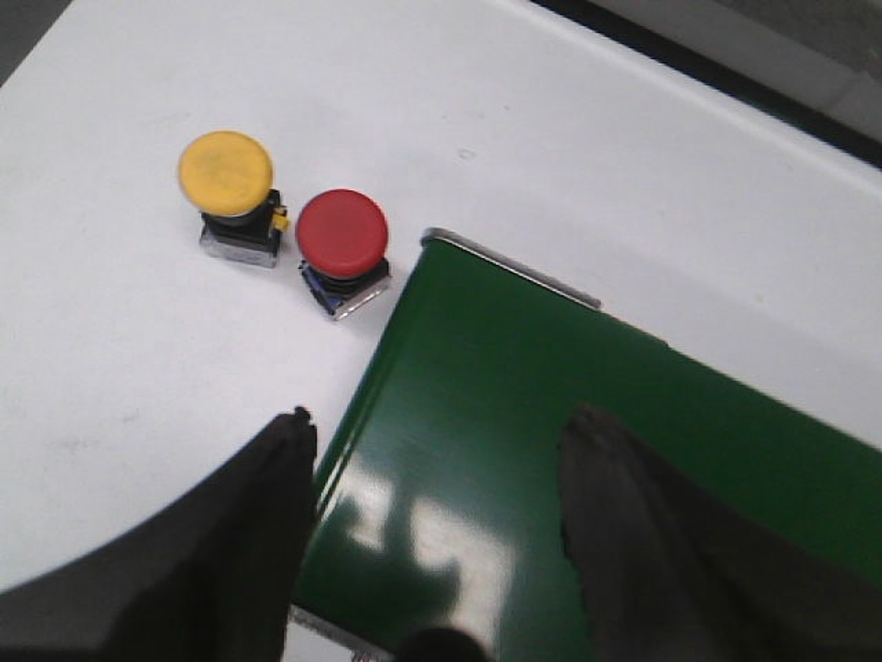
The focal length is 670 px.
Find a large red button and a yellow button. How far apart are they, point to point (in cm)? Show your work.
Large red button: pixel (341, 231), depth ≈ 27.7 cm
Yellow button: pixel (225, 168), depth ≈ 28.0 cm
Gap in the image plane ≈ 5.4 cm
Depth gap = 28.0 − 27.7 = 0.3 cm
Total distance = √(gap in the image plane² + depth gap²) = √(5.4² + 0.3²) = 5.4 cm
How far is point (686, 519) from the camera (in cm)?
8.4
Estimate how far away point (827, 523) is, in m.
0.275
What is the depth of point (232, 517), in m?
0.084
